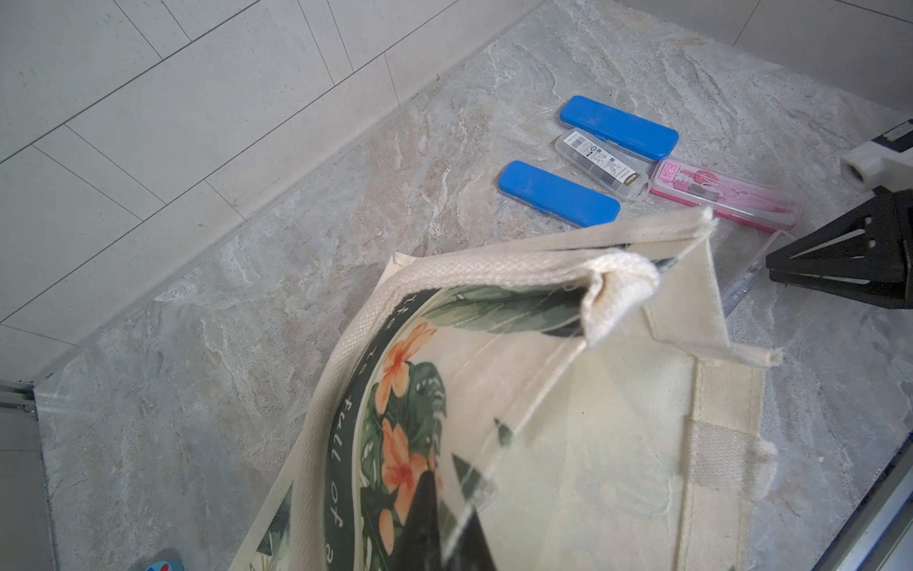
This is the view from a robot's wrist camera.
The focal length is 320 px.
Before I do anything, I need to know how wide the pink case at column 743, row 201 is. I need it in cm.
The pink case at column 743, row 201: about 5.3 cm.

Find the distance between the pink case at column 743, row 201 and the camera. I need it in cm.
38.4 cm from the camera.

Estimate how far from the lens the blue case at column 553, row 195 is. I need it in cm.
42.6 cm from the camera.

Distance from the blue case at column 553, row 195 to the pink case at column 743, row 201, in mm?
~220 mm

